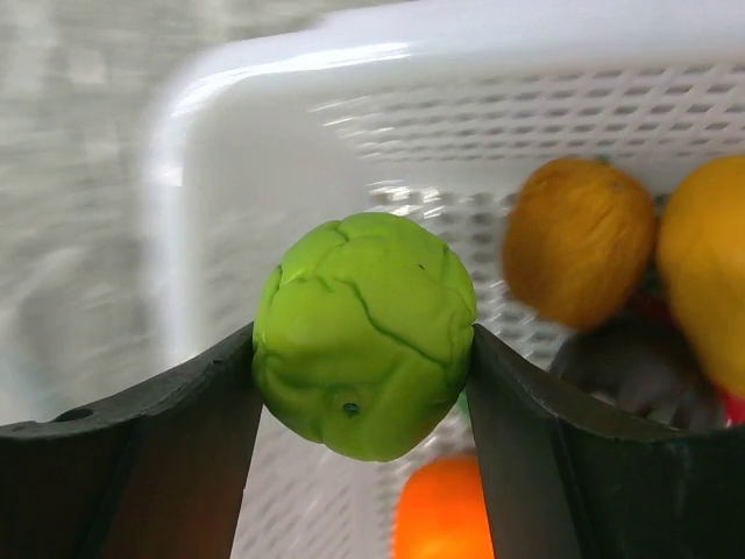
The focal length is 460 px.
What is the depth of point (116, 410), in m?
0.08
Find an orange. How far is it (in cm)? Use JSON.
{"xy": [577, 249], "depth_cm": 16.7}
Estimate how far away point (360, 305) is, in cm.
11.1
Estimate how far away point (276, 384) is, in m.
0.12
